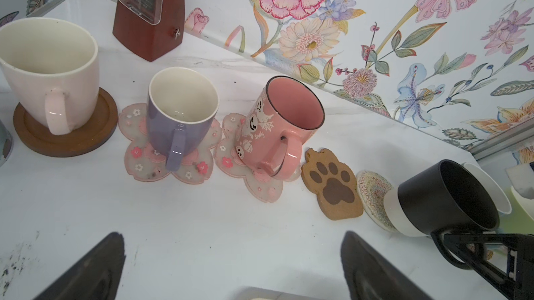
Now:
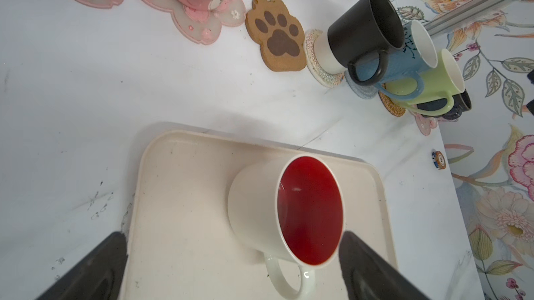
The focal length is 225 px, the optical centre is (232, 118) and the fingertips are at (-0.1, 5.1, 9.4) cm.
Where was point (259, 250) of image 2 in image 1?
out of view
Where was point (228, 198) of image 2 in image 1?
out of view
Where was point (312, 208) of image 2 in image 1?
out of view
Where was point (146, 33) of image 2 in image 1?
[227, 199]
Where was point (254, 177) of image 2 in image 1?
out of view
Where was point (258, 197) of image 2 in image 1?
out of view
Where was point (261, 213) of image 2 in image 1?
out of view
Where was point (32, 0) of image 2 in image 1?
[156, 186]
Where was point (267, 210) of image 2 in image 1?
out of view
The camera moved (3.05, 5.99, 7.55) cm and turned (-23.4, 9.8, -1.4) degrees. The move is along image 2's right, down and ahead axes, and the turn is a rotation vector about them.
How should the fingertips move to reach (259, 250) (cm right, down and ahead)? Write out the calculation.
Same point in image 1: out of view, so can't triangulate
Depth by eye ≈ 21.3 cm
Right of the camera ≈ 2.5 cm
Down from the camera ≈ 11.7 cm
From the fingertips = (right, down, depth) - fingertips = (2.5, 11.7, 21.3) - (-0.1, 5.1, 9.4) = (2.6, 6.6, 11.9) cm
Would closing now pinch that exact spot? no
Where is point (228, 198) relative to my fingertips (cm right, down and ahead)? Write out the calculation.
Same point in image 1: out of view, so can't triangulate
Depth by eye ≈ 23.4 cm
Right of the camera ≈ -0.4 cm
Down from the camera ≈ 7.8 cm
From the fingertips = (right, down, depth) - fingertips = (-0.4, 7.8, 23.4) - (-0.1, 5.1, 9.4) = (-0.3, 2.7, 14.0) cm
Would closing now pinch that exact spot? no
